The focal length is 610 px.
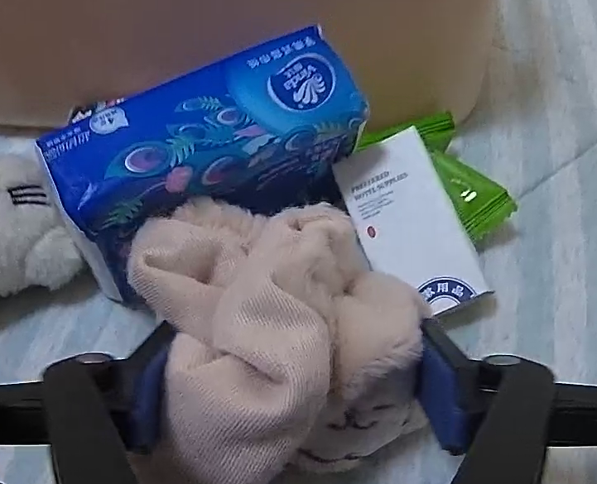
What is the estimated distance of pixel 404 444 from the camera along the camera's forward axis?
168mm

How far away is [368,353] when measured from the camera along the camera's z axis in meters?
0.12

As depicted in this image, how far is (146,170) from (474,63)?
0.14 meters

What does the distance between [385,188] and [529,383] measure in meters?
0.11

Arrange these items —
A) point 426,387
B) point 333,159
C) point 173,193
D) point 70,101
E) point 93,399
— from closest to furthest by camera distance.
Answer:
point 93,399, point 426,387, point 173,193, point 333,159, point 70,101

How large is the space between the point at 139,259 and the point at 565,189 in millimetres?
161

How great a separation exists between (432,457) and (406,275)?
0.05 meters

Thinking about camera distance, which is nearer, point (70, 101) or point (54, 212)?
point (54, 212)

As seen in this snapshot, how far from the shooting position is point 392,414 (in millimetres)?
132

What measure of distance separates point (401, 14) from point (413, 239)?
0.08m

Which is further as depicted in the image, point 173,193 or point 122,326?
point 122,326

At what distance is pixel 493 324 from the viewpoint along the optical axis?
189mm

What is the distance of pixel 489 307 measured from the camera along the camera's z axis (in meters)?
0.19

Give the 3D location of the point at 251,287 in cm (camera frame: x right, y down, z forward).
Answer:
(-0.9, 0.9, 12.2)

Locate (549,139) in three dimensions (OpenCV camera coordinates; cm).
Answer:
(10.3, -4.1, 23.8)

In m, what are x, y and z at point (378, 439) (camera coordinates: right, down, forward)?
(0.018, 0.045, 0.135)

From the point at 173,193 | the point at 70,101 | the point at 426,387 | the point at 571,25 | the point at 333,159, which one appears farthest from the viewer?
the point at 571,25

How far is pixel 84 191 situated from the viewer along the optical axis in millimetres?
151

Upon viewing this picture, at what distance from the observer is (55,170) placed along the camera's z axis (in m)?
0.15

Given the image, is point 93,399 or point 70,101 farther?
point 70,101

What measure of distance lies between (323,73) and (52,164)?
3.17 inches

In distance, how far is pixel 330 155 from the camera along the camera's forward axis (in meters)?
0.18

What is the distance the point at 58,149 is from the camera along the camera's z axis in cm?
15.6
